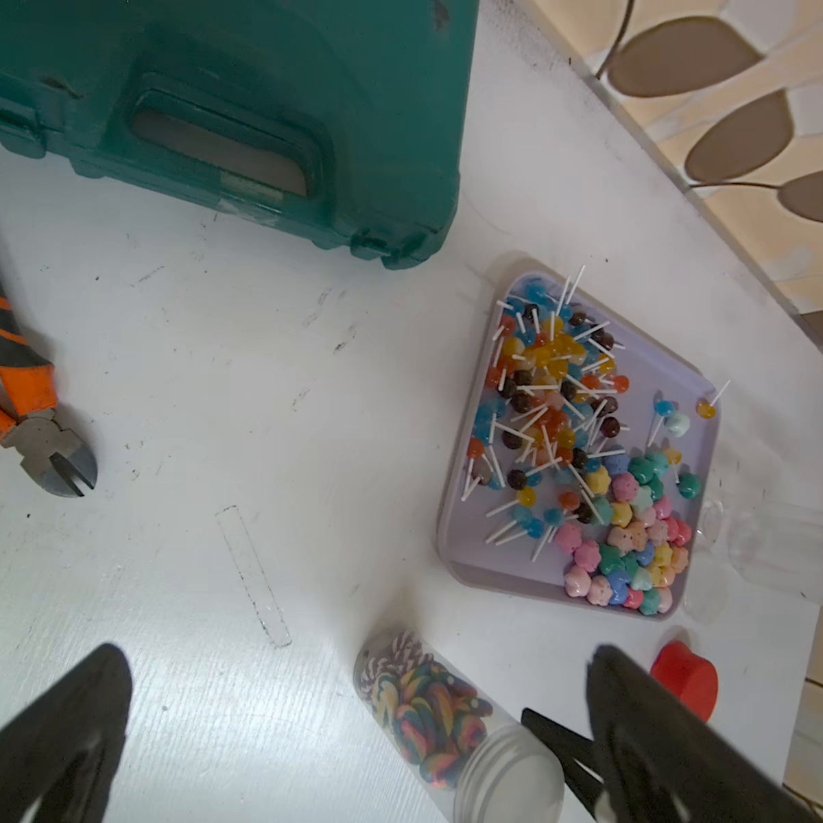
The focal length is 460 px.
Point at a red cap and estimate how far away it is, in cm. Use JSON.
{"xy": [688, 675], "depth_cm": 43.5}
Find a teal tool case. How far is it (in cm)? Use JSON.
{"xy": [331, 84], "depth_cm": 21.7}
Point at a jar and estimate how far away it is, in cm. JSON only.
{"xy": [487, 773], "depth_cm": 20.5}
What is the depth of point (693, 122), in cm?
40.9
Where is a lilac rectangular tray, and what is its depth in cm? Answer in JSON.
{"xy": [487, 567], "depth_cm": 34.8}
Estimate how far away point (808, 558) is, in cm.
39.9
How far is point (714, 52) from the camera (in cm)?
35.2
